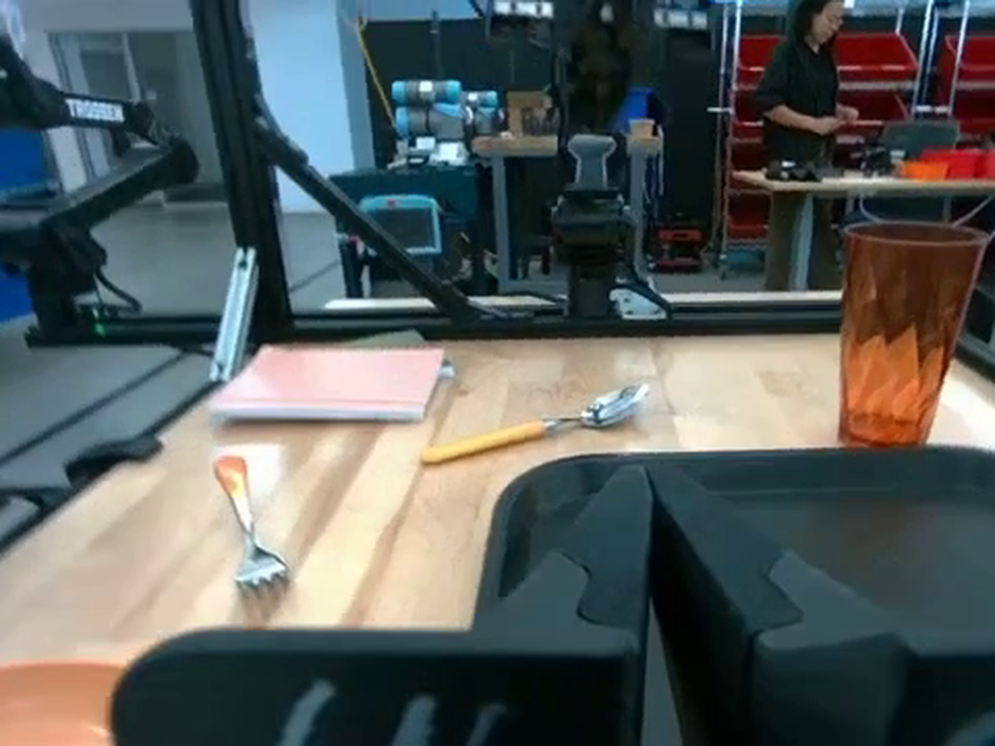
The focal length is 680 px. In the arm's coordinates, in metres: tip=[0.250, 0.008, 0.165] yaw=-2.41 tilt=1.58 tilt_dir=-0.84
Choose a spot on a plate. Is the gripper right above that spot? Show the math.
Plate: pixel (19, 705)
Going straight down, the gripper lands: below the picture
Gap right in the picture ≈ -0.254 m
Gap up in the picture ≈ 0.122 m
Picture right, in the arm's axes = (cos(yaw), sin(yaw)) = (cos(-2.41), sin(-2.41)) = (-0.744, -0.668)
Picture up, in the arm's axes = (-sin(yaw), cos(yaw)) = (0.668, -0.744)
Move = gap right × picture right + gap up × picture up = -0.254 × (-0.744, -0.668) + 0.122 × (0.668, -0.744) = (0.270, 0.079) m
Target = tip + move = (0.250, 0.008) + (0.270, 0.079) = (0.520, 0.087) m
Distance to move = √(0.270² + 0.079²) = 0.281 m
Lined up (within 0.02 m)? 0.281 ≥ 0.02, so no
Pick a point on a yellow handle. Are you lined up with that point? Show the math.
Yellow handle: pixel (529, 432)
Going straight down, the gripper lands: below the picture
Gap right in the picture ≈ -0.055 m
Gap up in the picture ≈ 0.372 m
Picture right, in the arm's axes = (cos(yaw), sin(yaw)) = (cos(-2.41), sin(-2.41)) = (-0.744, -0.668)
Picture up, in the arm's axes = (-sin(yaw), cos(yaw)) = (0.668, -0.744)
Move = gap right × picture right + gap up × picture up = -0.055 × (-0.744, -0.668) + 0.372 × (0.668, -0.744) = (0.289, -0.240) m
Target = tip + move = (0.250, 0.008) + (0.289, -0.240) = (0.539, -0.232) m
Distance to move = √(0.289² + (-0.240)²) = 0.376 m
Lined up (within 0.02 m)? 0.376 ≥ 0.02, so no
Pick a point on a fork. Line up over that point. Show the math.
Fork: pixel (264, 568)
Going straight down, the gripper lands: below the picture
Gap right in the picture ≈ -0.190 m
Gap up in the picture ≈ 0.214 m
Picture right, in the arm's axes = (cos(yaw), sin(yaw)) = (cos(-2.41), sin(-2.41)) = (-0.744, -0.668)
Picture up, in the arm's axes = (-sin(yaw), cos(yaw)) = (0.668, -0.744)
Move = gap right × picture right + gap up × picture up = -0.190 × (-0.744, -0.668) + 0.214 × (0.668, -0.744) = (0.284, -0.032) m
Target = tip + move = (0.250, 0.008) + (0.284, -0.032) = (0.534, -0.024) m
Distance to move = √(0.284² + (-0.032)²) = 0.286 m
Lined up before moving (within 0.02 m)? 0.286 ≥ 0.02, so no
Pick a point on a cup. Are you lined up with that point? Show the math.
Cup: pixel (913, 260)
Going straight down, the gripper lands: below the picture
Gap right in the picture ≈ 0.200 m
Gap up in the picture ≈ 0.331 m
Picture right, in the arm's axes = (cos(yaw), sin(yaw)) = (cos(-2.41), sin(-2.41)) = (-0.744, -0.668)
Picture up, in the arm's axes = (-sin(yaw), cos(yaw)) = (0.668, -0.744)
Move = gap right × picture right + gap up × picture up = 0.200 × (-0.744, -0.668) + 0.331 × (0.668, -0.744) = (0.072, -0.380) m
Target = tip + move = (0.250, 0.008) + (0.072, -0.380) = (0.322, -0.372) m
Distance to move = √(0.072² + (-0.380)²) = 0.387 m
Lined up (within 0.02 m)? 0.387 ≥ 0.02, so no
